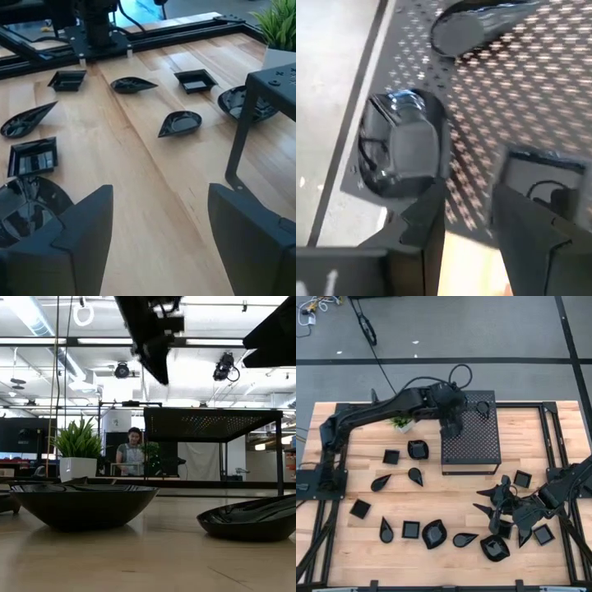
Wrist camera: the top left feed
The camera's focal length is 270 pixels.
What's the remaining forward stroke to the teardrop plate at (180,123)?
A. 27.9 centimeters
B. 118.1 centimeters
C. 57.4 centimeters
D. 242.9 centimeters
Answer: A
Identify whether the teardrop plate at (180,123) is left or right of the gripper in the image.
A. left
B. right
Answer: B
